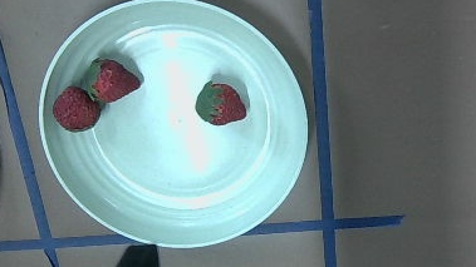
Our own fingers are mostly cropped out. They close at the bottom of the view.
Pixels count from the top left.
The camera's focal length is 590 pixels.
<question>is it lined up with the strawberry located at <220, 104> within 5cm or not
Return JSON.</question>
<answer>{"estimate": false}</answer>
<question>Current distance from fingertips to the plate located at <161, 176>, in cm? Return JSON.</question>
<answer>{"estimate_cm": 32.7}</answer>
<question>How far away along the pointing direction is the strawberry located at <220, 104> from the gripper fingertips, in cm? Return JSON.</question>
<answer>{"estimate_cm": 26.0}</answer>
